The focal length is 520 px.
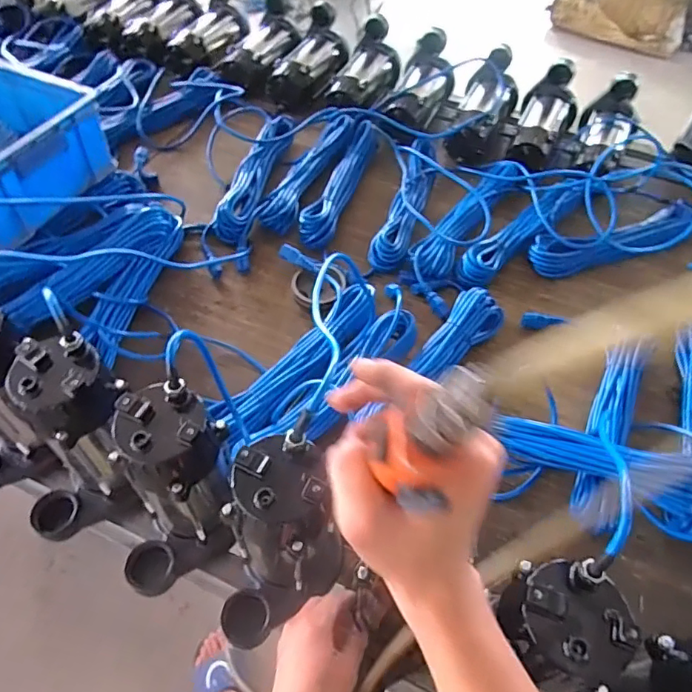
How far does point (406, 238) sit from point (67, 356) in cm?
61.8

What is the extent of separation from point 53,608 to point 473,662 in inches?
59.49

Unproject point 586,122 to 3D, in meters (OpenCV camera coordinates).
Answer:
(0.534, -0.496, 1.165)

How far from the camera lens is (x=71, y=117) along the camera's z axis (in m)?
0.879

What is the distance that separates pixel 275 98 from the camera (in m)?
1.256

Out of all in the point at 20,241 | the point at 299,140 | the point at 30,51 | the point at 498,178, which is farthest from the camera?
the point at 30,51

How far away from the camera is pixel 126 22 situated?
1363 mm

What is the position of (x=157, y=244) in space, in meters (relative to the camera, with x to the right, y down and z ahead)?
(-0.315, -0.169, 0.878)

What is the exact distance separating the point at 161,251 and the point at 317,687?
702 millimetres

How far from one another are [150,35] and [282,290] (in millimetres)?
914

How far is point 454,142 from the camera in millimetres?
1137

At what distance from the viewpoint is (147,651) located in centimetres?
135.4

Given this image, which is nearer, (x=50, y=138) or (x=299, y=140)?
(x=50, y=138)

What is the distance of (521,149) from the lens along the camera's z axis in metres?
1.061

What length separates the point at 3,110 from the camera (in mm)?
1038

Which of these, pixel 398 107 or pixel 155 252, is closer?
pixel 155 252

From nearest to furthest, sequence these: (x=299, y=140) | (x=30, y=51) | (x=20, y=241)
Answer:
(x=20, y=241), (x=299, y=140), (x=30, y=51)

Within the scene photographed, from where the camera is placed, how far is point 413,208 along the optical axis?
99.8 centimetres

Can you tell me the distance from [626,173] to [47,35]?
1460 mm

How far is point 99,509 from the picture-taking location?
64.5 centimetres

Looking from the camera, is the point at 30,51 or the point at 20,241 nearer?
the point at 20,241

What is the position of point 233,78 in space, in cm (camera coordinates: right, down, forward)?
(-26.9, -64.1, 125.6)

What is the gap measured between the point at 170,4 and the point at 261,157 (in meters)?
0.706
